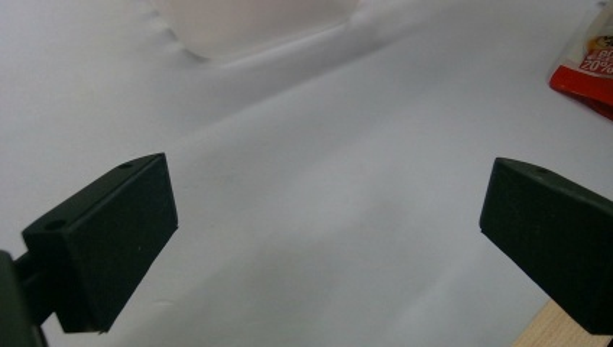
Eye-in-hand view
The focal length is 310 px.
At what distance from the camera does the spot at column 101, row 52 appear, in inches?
Estimated at 7.8 in.
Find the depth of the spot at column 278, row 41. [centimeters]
Looks like 21.2 cm.
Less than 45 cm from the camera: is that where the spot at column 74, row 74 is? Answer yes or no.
Yes.
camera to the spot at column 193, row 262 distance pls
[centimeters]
About 13.3 cm.
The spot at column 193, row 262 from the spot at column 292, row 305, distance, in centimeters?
About 4.6 cm.
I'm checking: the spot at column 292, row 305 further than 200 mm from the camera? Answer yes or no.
No.
